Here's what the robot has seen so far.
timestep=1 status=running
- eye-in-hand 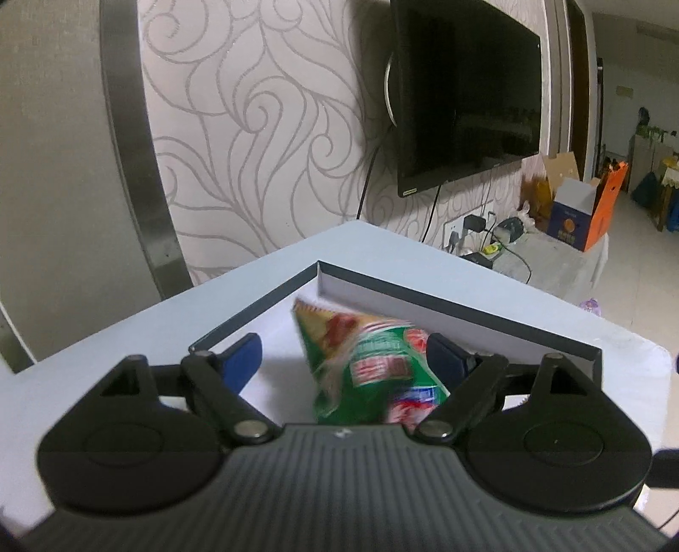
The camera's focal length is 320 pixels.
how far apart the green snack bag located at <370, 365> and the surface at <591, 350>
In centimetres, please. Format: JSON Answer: {"estimate_cm": 19.1}
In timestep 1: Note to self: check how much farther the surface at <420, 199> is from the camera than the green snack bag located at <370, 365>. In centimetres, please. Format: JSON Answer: {"estimate_cm": 66.6}
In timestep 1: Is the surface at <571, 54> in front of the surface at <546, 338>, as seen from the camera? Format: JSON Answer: {"estimate": false}
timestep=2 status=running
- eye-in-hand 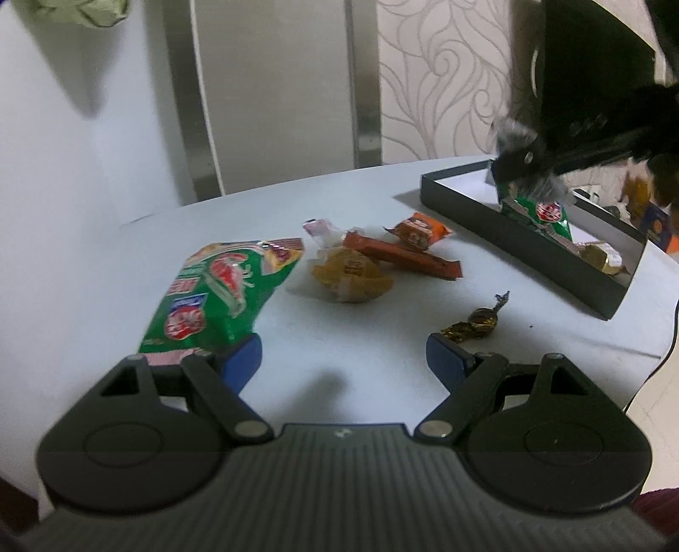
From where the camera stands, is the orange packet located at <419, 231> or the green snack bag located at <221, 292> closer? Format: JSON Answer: {"estimate": "green snack bag"}
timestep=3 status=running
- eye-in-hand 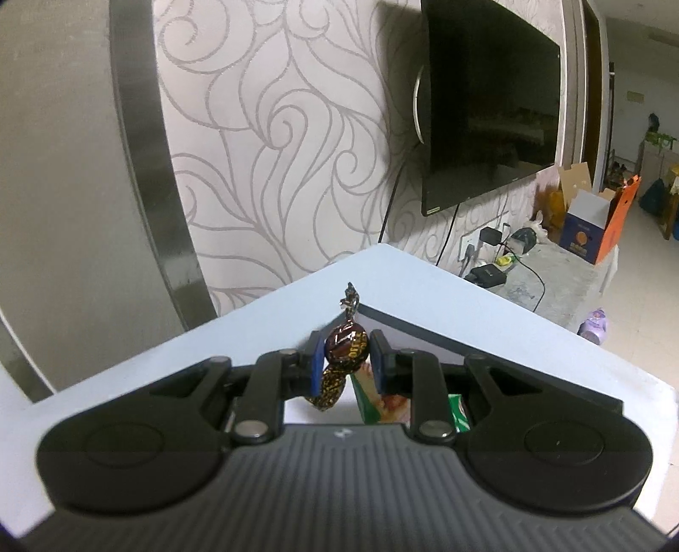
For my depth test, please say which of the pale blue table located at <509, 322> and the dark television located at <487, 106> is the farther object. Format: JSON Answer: {"estimate": "dark television"}
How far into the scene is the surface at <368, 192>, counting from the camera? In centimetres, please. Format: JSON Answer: {"estimate_cm": 64.1}
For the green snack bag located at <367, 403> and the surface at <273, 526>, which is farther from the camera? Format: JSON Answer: {"estimate": "green snack bag located at <367, 403>"}
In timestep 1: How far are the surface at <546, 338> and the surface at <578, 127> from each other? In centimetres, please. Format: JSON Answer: {"estimate_cm": 297.0}
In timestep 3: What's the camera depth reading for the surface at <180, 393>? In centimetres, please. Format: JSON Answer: {"estimate_cm": 7.7}
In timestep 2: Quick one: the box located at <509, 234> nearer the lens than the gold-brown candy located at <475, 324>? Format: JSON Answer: {"estimate": false}
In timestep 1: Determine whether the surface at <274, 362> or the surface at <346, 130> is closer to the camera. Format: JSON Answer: {"estimate": "surface at <274, 362>"}
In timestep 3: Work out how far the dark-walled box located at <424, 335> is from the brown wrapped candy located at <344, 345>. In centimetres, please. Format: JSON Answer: {"estimate_cm": 18.6}
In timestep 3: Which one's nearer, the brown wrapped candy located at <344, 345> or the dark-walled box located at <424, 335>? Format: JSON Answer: {"estimate": "brown wrapped candy"}
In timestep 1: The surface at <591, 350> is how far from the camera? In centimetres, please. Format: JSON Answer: {"estimate_cm": 19.2}
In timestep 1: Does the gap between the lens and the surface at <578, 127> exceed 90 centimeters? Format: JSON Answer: {"estimate": true}
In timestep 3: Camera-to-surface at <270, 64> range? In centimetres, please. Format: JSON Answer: {"estimate_cm": 41.6}
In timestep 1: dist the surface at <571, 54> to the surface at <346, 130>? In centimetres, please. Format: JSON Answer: {"estimate_cm": 175.0}
